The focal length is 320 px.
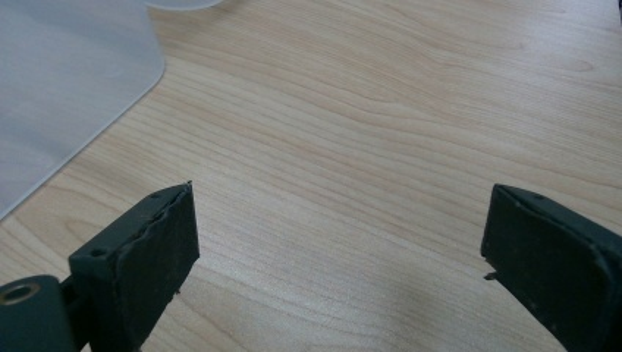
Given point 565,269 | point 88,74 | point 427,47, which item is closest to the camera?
point 565,269

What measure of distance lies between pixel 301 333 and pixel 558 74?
224 millimetres

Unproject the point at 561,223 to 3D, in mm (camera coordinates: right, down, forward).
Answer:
(54, 10, 68)

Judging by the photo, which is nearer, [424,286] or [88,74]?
[424,286]

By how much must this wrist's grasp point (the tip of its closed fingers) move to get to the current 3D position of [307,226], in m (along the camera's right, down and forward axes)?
(-0.010, 0.016, 0.026)

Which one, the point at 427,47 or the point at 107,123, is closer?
the point at 107,123

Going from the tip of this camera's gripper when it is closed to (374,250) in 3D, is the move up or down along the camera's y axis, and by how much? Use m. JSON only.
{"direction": "down", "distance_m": 0.025}

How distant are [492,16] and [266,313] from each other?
25.9 cm

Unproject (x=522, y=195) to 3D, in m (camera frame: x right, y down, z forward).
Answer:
(0.053, 0.005, 0.080)

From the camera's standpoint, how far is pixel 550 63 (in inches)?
8.30

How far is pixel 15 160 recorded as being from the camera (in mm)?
144

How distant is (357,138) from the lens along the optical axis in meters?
0.167

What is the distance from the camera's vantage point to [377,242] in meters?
0.136

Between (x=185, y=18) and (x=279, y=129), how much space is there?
4.65 inches

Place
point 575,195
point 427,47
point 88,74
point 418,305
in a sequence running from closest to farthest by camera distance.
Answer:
point 418,305, point 575,195, point 88,74, point 427,47

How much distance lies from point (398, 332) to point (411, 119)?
109 mm

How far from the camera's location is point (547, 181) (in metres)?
0.159

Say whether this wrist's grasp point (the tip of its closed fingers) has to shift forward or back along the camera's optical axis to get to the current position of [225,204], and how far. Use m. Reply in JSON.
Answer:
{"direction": "forward", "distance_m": 0.030}

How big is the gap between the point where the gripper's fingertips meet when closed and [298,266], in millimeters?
37

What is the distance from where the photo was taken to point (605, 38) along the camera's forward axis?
0.230 m

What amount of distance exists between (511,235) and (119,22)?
0.237 metres

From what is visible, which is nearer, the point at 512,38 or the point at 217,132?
the point at 217,132

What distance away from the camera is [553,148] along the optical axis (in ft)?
0.559

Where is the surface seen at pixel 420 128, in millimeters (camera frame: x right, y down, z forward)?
(60, -26, 173)

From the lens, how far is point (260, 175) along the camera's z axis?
0.496ft

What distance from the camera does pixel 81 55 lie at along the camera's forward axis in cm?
18.4

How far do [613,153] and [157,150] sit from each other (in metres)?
0.239
